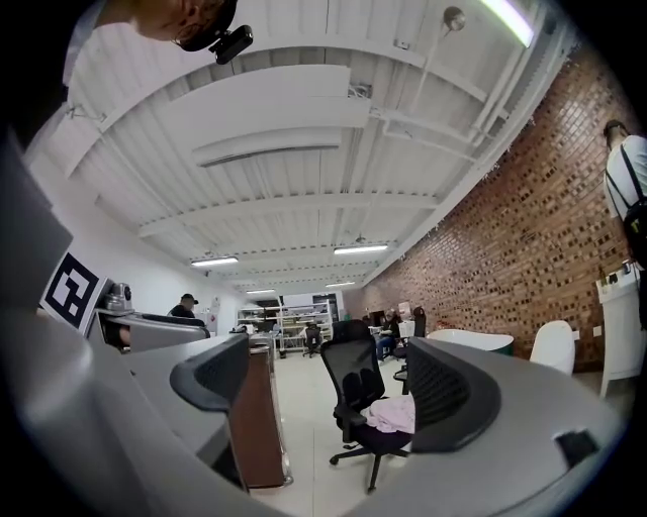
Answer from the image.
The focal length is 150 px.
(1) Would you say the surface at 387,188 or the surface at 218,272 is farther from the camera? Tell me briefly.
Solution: I'd go with the surface at 218,272.
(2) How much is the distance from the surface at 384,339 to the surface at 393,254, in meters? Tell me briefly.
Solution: It's about 2.22 meters.
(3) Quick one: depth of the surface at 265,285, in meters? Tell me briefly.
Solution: Its depth is about 5.27 meters.
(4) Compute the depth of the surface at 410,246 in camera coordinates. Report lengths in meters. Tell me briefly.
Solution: The depth is 3.20 meters.
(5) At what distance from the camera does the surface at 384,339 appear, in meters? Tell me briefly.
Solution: It's 3.18 meters away.
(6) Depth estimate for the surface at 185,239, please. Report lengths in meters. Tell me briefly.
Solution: Around 2.56 meters.
